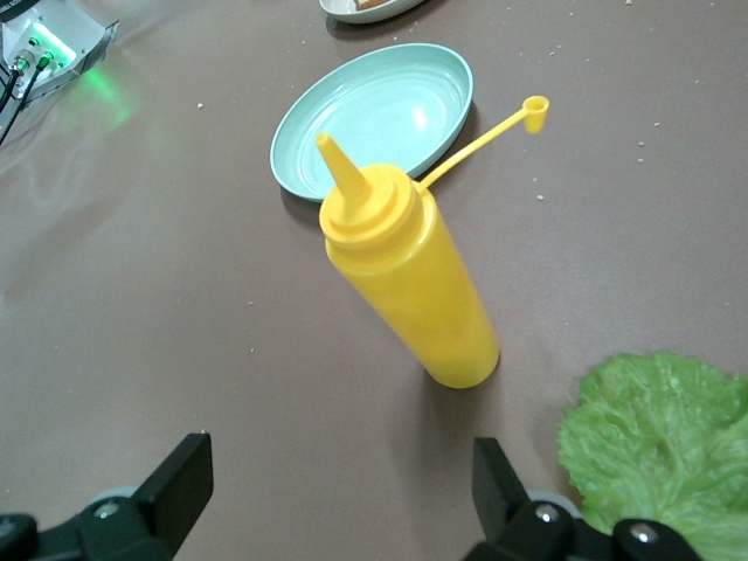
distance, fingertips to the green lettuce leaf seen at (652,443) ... 15.2cm.
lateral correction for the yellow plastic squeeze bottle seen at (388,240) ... Right.
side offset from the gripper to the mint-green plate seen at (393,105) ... Right 2.9cm.
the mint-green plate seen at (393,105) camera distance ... 43.7cm.
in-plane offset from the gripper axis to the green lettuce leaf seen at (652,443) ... Right 14.3cm; down 2.3cm.
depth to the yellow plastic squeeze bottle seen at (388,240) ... 16.1cm.
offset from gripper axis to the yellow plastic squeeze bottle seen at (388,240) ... Right 1.5cm; up 7.5cm.
